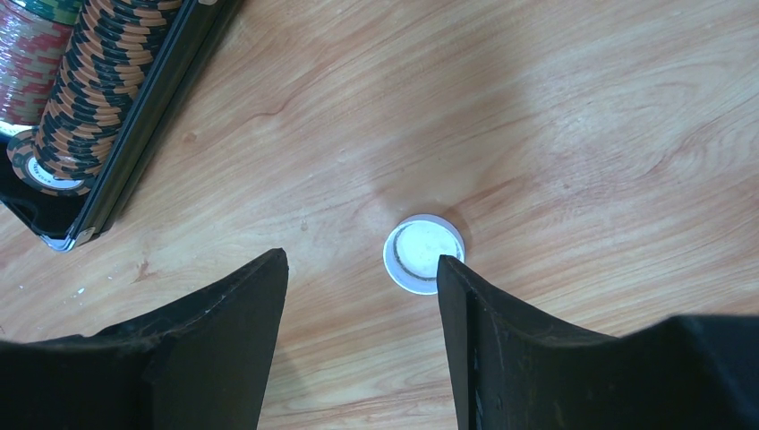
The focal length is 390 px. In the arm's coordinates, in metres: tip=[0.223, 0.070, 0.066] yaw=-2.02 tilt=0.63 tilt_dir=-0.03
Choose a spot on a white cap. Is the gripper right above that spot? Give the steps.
White cap: pixel (425, 237)
Spot straight below the gripper: (395, 216)
Gap right in the picture ≈ 0.016 m
Gap up in the picture ≈ -0.010 m
Picture right, in the arm's axes = (cos(yaw), sin(yaw)) = (cos(-2.02), sin(-2.02)) = (-0.434, -0.901)
Picture up, in the arm's axes = (-sin(yaw), cos(yaw)) = (0.901, -0.434)
Move = gap right × picture right + gap up × picture up = 0.016 × (-0.434, -0.901) + (-0.010) × (0.901, -0.434) = (-0.016, -0.010) m
New position = tip + move = (0.223, 0.070) + (-0.016, -0.010) = (0.207, 0.060) m
Distance to move = √((-0.016)² + (-0.010)²) = 0.019 m
Lined up (within 0.02 m)? 0.019 < 0.02, so yes
